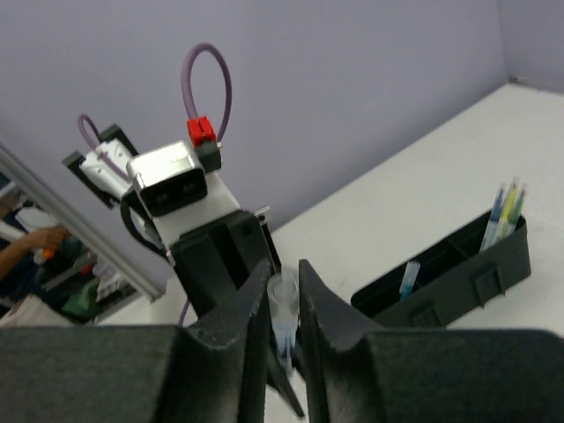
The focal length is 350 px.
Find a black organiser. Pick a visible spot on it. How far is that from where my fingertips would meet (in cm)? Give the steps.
Where the fingertips would meet: pixel (285, 258), depth ≈ 14.9 cm
Black organiser: pixel (459, 278), depth ≈ 42.3 cm
Ahead = object depth − fingertip depth = 42.3 − 14.9 = 27.4 cm
Right of the fingertips ≈ 21.1 cm
Down from the fingertips ≈ 5.7 cm
Straight-line distance = √(ahead² + right² + down²) = √(27.4² + 21.1² + 5.7²) = 35.0 cm
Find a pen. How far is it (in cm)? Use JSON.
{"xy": [488, 240], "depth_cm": 45.0}
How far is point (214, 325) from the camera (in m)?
0.079
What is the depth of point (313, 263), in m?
0.694
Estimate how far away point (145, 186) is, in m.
0.200
